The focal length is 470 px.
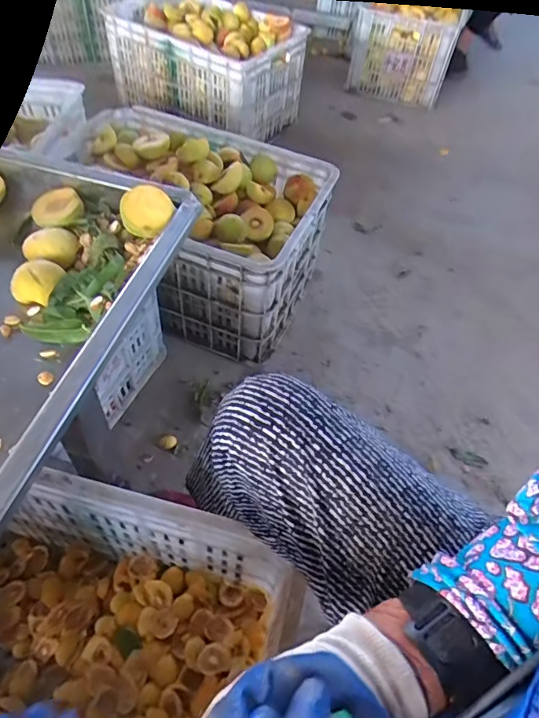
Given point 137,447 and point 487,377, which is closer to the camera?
point 137,447

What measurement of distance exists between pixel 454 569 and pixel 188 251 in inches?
25.62

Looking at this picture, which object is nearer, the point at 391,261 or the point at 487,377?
the point at 487,377

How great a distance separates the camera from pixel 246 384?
1.323ft

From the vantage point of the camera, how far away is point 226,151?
0.972 metres

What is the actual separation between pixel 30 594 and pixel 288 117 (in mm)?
1478

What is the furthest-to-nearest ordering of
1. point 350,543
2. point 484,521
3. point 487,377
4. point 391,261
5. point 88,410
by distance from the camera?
point 391,261 > point 487,377 > point 88,410 > point 484,521 > point 350,543

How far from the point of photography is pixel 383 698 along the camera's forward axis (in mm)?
255

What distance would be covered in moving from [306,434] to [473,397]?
0.767 m

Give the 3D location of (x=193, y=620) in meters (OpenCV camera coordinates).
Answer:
(-0.092, 0.316, 0.570)

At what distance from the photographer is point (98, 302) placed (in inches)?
18.58

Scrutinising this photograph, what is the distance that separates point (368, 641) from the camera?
27.3cm

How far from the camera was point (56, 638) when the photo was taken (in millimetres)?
605

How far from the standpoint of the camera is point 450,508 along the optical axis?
39.3 cm

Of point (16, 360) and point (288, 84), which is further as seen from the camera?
point (288, 84)

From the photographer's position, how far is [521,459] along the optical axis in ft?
2.998

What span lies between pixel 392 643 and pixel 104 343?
1.001ft

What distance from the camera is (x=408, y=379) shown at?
39.54 inches

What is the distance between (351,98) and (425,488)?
151.6cm

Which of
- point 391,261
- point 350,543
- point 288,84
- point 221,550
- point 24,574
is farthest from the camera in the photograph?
point 288,84

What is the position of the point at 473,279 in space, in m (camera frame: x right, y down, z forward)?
(0.540, -0.211, 1.247)

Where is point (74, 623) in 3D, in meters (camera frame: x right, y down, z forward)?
(-0.253, 0.343, 0.611)

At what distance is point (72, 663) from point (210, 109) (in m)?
1.373
